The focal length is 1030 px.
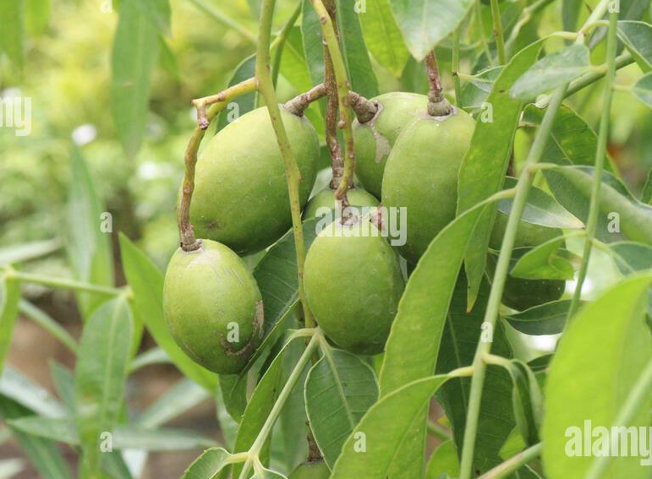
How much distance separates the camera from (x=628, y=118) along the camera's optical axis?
252cm

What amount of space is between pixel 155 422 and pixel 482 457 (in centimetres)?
95

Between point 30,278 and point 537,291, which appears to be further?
point 30,278

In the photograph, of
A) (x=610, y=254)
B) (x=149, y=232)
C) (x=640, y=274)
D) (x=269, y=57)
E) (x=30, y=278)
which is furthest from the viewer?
(x=149, y=232)

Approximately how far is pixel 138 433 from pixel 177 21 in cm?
255

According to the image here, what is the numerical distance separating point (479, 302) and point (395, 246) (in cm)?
6

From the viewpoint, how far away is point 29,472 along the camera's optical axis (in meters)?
3.54

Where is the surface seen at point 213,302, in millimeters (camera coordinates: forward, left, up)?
(583, 64, -35)

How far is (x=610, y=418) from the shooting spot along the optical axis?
0.37 m

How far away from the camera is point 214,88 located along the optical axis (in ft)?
10.9

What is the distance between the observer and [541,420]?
1.50ft

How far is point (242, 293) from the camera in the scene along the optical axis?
59 cm

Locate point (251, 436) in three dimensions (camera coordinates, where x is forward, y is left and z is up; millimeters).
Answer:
(605, 44, -116)

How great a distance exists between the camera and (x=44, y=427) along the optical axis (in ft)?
3.52

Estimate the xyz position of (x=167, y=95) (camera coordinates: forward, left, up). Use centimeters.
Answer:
(367, 56, 51)

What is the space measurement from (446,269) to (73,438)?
68cm

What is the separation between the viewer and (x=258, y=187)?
60cm

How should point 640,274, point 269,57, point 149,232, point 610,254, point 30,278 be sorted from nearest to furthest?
1. point 640,274
2. point 610,254
3. point 269,57
4. point 30,278
5. point 149,232

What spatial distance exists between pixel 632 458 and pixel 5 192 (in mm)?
3288

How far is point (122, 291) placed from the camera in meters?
0.92

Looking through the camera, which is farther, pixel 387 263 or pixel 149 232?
pixel 149 232

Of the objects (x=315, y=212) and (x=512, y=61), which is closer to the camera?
(x=512, y=61)

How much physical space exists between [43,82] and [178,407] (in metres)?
2.61
